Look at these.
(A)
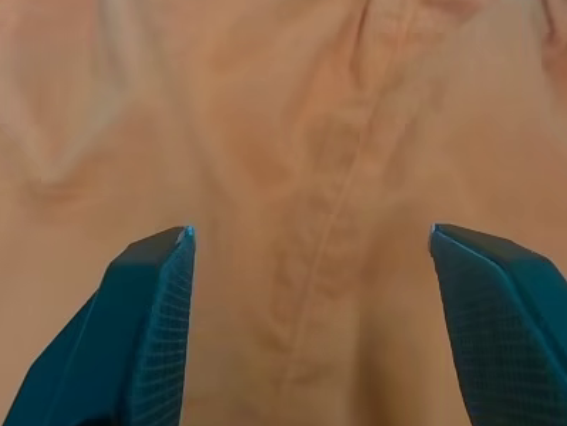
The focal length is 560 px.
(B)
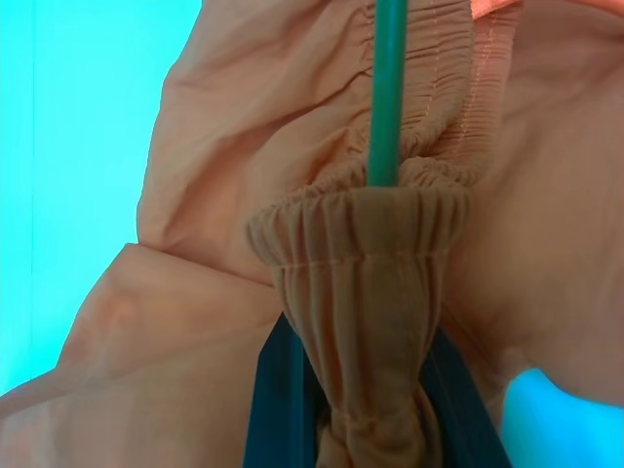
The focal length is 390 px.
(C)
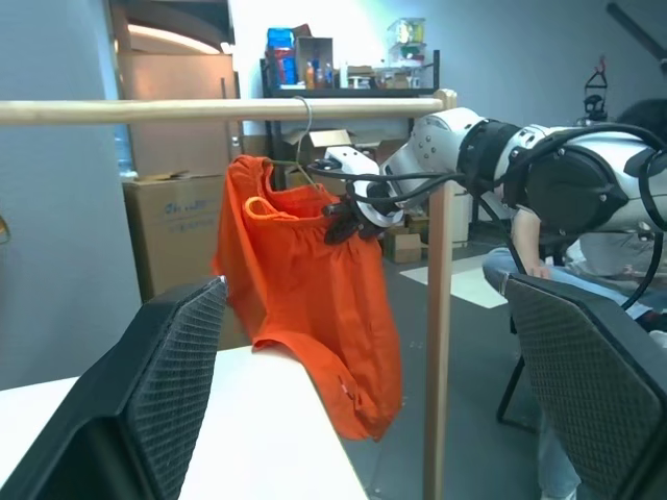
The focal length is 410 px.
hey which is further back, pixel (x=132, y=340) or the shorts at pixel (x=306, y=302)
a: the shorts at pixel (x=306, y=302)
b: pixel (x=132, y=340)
a

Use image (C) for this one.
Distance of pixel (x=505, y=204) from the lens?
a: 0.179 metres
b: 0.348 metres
b

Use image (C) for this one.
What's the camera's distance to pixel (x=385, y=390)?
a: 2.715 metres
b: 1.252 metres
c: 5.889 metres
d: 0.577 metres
d

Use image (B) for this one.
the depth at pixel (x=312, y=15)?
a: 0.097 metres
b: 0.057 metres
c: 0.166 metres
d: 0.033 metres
a

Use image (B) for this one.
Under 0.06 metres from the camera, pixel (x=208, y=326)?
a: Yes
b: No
b

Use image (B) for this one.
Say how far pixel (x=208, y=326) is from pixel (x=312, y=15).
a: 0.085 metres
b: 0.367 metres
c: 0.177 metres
a

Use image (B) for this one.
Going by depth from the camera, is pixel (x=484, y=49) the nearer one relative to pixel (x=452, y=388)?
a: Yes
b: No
b

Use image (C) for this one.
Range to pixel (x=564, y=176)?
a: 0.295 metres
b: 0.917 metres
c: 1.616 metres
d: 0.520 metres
a

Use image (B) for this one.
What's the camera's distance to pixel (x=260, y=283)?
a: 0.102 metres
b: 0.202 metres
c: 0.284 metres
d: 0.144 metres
a

